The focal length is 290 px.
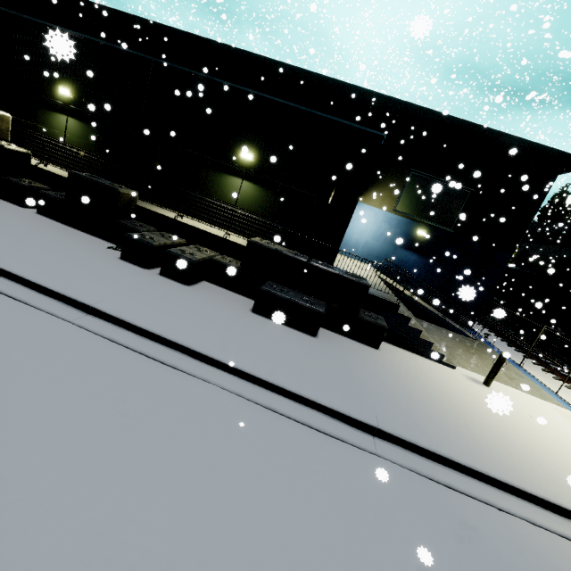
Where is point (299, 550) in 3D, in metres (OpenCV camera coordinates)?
(0.15, 2.89, 3.10)

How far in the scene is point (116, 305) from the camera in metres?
5.98

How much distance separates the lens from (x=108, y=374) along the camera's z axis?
179 inches

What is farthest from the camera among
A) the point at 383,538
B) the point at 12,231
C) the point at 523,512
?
the point at 12,231

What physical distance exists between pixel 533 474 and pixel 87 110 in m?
17.8

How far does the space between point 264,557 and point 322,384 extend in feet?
10.4

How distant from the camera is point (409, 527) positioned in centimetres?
382

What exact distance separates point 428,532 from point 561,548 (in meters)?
2.45

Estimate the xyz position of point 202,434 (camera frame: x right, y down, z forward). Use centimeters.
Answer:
(-118, 213, 407)

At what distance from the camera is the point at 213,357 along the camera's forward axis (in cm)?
547

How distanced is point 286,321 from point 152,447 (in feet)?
16.0

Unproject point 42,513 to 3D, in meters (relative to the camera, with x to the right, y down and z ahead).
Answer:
(-2.26, 2.12, 2.66)

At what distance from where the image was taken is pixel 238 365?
5469mm

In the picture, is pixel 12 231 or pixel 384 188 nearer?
pixel 12 231

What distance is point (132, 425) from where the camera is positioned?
3.84m

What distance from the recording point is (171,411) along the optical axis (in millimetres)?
4273

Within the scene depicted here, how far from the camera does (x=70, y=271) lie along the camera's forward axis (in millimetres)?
6754

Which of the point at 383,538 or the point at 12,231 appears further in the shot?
the point at 12,231

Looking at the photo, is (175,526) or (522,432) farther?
(522,432)

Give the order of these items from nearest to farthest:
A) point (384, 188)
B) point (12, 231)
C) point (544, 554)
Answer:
point (544, 554) < point (12, 231) < point (384, 188)

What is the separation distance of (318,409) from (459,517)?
2.52 metres

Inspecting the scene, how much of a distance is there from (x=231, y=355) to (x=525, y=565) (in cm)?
528

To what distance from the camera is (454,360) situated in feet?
35.6
